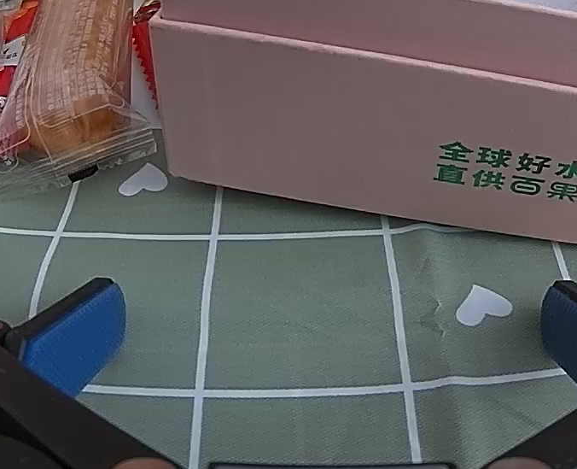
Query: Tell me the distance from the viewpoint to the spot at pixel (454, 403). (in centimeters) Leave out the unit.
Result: 13.8
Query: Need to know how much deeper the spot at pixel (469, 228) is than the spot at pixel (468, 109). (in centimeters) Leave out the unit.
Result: 3.2
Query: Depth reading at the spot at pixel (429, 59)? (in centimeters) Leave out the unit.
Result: 13.5
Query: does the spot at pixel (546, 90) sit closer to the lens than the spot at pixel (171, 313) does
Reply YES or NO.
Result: YES
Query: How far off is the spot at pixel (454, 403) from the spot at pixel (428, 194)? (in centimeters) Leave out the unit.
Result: 5.5
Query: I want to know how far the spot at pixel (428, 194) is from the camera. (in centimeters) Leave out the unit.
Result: 16.3
